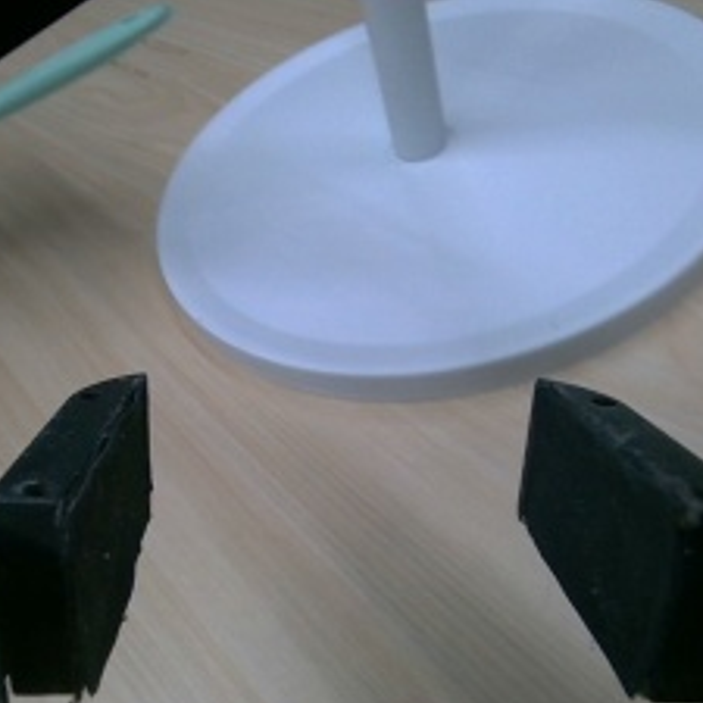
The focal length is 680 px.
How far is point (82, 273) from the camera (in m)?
0.28
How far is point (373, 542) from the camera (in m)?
0.17
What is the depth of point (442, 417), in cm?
18.8
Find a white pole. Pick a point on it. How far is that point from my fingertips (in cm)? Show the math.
Where the fingertips would meet: pixel (324, 411), depth ≈ 11.2 cm
White pole: pixel (398, 29), depth ≈ 20.5 cm
Forward = object depth - fingertip depth = 20.5 - 11.2 = 9.3 cm
Right of the fingertips ≈ 3.0 cm
Down from the fingertips ≈ -11.0 cm
Total distance = sqrt(forward^2 + right^2 + down^2) = sqrt(9.3^2 + 3.0^2 + (-11.0)^2) = 14.7 cm
